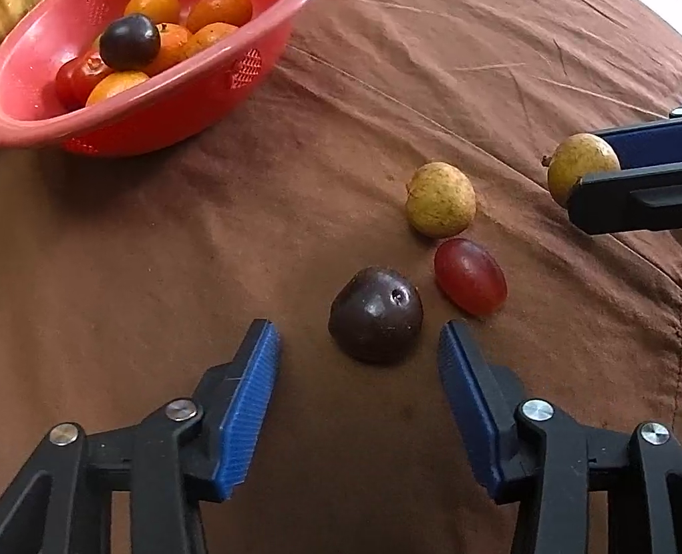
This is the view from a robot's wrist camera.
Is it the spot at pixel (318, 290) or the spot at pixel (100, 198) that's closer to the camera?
the spot at pixel (318, 290)

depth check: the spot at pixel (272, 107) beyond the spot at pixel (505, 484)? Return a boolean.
true

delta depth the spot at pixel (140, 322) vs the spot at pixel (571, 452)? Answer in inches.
3.0 inches

